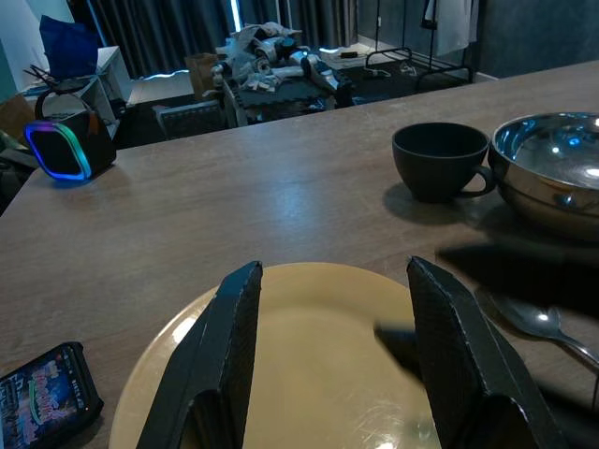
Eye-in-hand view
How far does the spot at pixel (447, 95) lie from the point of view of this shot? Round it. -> Around 67 cm.
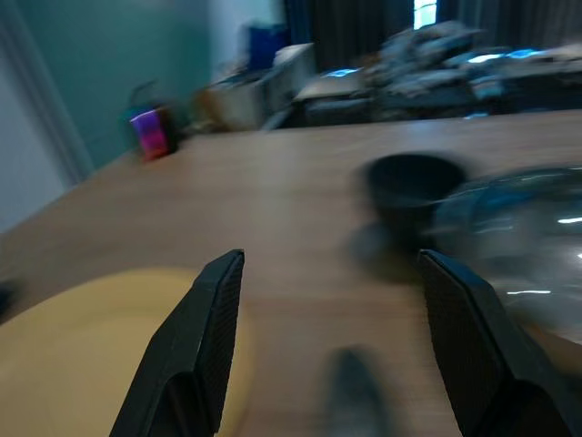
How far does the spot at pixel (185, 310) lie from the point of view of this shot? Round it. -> Around 8 cm.
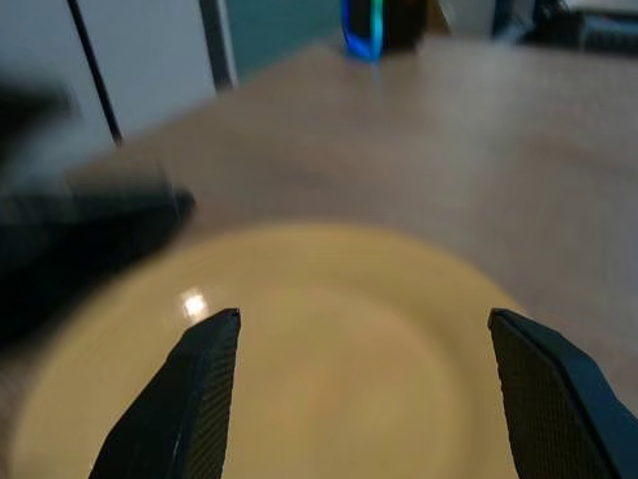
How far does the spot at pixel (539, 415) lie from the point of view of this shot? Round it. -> Around 8 cm.
